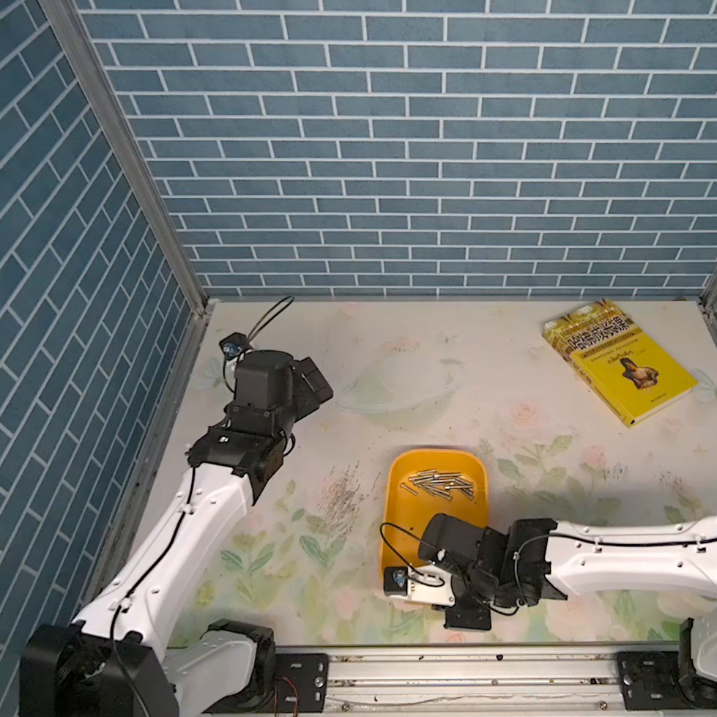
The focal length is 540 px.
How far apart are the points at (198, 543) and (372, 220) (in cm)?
76.4
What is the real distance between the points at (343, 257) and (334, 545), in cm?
60.0
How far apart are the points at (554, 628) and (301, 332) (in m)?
0.759
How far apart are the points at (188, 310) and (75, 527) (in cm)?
54.4
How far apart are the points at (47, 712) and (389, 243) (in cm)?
92.6
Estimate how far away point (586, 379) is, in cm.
108.0
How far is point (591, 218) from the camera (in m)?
1.104
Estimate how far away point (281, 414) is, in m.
0.670
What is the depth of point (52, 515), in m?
0.792
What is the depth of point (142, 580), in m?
0.444
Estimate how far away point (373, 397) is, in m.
1.071
